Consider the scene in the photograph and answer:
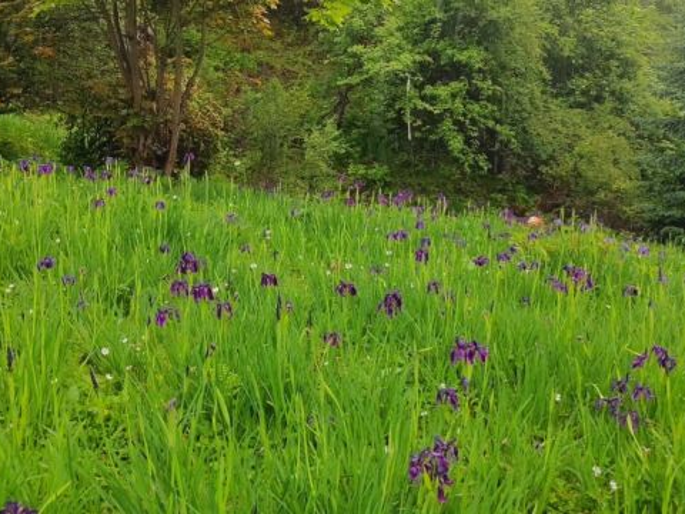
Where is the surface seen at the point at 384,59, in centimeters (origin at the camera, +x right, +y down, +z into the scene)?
(114, -540, 1840)

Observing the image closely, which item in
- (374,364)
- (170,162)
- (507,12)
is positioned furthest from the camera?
(507,12)

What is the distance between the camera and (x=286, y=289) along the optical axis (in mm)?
2930

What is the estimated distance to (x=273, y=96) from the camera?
13.5 meters

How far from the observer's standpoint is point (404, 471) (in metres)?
1.55

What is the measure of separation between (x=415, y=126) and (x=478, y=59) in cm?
245

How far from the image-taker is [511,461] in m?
1.79

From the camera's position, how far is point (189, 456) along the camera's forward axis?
4.83ft

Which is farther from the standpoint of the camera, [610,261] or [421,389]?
[610,261]

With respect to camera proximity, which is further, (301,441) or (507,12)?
(507,12)

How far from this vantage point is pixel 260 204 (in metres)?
5.22

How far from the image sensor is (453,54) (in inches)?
704

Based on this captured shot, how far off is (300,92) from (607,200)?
9056 mm

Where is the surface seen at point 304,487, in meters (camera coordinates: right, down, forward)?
(-0.08, 0.50, 1.46)

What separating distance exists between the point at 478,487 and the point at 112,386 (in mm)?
1280

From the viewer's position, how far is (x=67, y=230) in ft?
11.0

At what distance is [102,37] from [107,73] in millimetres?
909

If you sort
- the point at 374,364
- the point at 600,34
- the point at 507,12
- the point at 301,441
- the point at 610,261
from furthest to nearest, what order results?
the point at 600,34, the point at 507,12, the point at 610,261, the point at 374,364, the point at 301,441

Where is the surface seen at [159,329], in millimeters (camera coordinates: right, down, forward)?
(-645, 253, 2326)

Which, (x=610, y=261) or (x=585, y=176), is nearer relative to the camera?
(x=610, y=261)

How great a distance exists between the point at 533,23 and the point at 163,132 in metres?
13.2

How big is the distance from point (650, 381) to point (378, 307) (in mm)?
1039

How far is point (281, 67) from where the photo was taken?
22.2m
